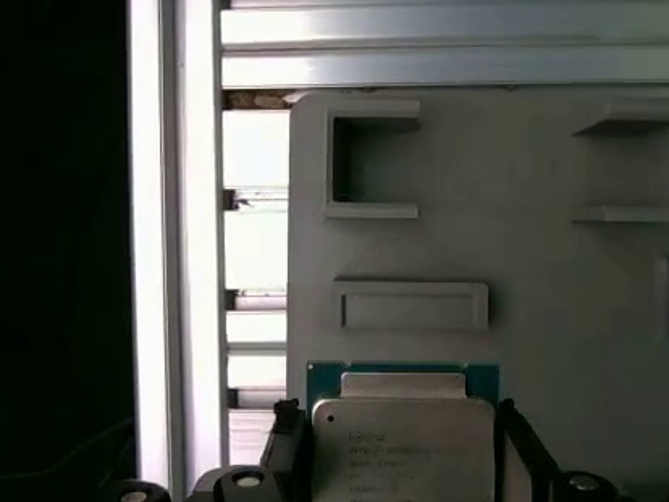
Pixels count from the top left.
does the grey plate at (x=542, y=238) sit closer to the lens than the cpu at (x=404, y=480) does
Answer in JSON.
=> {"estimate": false}
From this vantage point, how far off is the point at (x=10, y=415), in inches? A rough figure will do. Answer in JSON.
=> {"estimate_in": 45}
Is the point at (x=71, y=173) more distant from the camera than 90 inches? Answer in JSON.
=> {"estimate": false}
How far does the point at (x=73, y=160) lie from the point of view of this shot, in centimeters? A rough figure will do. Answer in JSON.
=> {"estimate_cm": 109}
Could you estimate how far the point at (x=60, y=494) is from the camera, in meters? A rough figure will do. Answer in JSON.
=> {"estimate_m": 1.14}
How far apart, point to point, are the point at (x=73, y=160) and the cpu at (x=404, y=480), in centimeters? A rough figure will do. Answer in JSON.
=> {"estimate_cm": 107}
